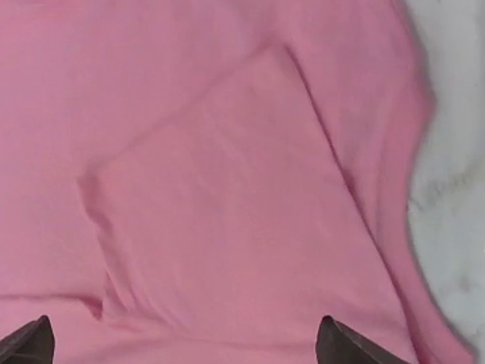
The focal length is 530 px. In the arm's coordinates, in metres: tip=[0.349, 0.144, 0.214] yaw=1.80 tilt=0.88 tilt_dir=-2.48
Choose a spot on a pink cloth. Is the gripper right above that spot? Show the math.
Pink cloth: at (148, 143)
Where the gripper would land: (330, 268)
Error right in the picture ≈ -0.126 m
Error up in the picture ≈ 0.083 m
Picture right, in the arm's axes = (cos(yaw), sin(yaw)) = (cos(1.80), sin(1.80)) = (-0.227, 0.974)
Picture up, in the arm's axes = (-sin(yaw), cos(yaw)) = (-0.974, -0.227)
Move = error right × picture right + error up × picture up = -0.126 × (-0.227, 0.974) + 0.083 × (-0.974, -0.227) = (-0.052, -0.142) m
Target = tip + move = (0.349, 0.144) + (-0.052, -0.142) = (0.297, 0.002) m
Length of the move = √((-0.052)² + (-0.142)²) = 0.151 m
Lined up (within 0.02 m)? 0.151 ≥ 0.02, so no
